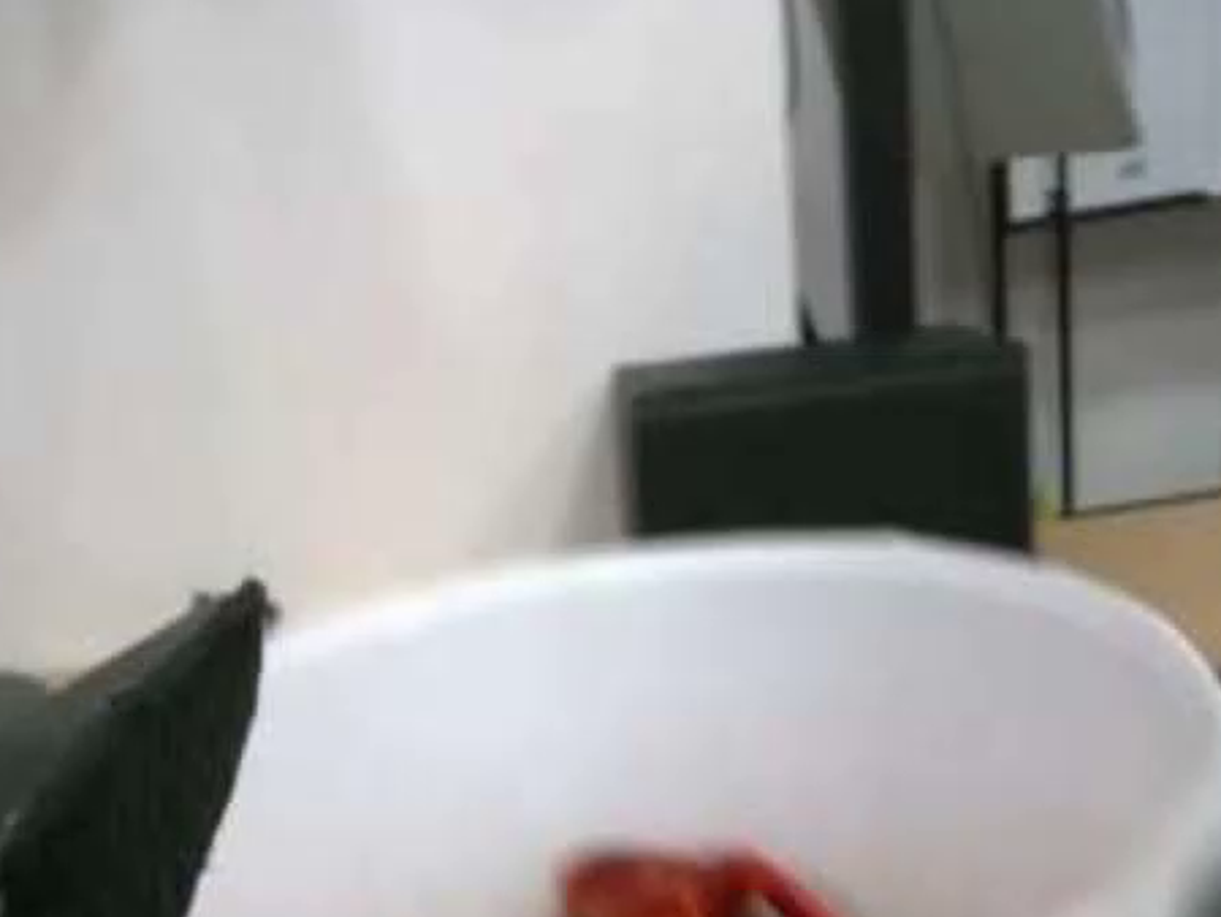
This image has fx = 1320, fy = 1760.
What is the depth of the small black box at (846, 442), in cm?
66.2
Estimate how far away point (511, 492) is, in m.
0.761
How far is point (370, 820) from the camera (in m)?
0.345
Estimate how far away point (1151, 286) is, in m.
2.894
